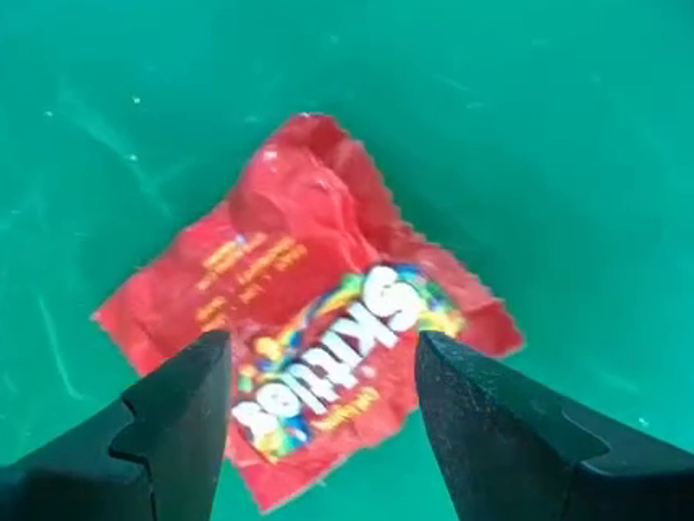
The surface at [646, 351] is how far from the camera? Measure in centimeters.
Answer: About 13.1 cm.
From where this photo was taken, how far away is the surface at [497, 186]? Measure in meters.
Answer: 0.126 m or so.
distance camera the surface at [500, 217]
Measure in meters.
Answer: It's roughly 0.127 m from the lens.
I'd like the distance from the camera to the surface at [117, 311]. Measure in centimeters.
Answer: Maybe 13.5 cm.
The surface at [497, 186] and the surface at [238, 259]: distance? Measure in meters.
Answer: It's about 0.063 m.
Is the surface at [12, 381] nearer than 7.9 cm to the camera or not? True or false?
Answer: false
